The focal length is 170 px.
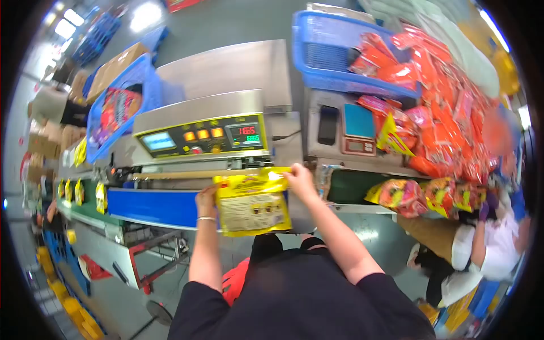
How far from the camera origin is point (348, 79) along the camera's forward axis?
0.563 metres

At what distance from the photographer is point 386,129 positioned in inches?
20.29

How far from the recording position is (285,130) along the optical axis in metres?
0.731

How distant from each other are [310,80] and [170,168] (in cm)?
61.3

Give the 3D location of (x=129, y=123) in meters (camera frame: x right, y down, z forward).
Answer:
(-0.587, -0.203, 0.523)

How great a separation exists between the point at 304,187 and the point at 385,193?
12.06 inches

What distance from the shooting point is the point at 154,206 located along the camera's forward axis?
87.6 cm

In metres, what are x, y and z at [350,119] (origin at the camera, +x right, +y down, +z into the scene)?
(0.344, -0.226, 0.666)

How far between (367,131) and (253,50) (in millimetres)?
972

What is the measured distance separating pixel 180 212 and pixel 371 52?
51.38 inches

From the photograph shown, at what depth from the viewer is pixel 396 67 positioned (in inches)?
20.20

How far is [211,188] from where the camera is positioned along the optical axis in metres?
0.546

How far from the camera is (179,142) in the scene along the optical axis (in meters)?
0.417

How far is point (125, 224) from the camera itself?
0.775 m

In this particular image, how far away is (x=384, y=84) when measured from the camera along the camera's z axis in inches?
21.32

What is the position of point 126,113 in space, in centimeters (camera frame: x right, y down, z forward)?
(-66.3, -27.1, 56.1)

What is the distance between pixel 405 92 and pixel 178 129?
34.11 inches
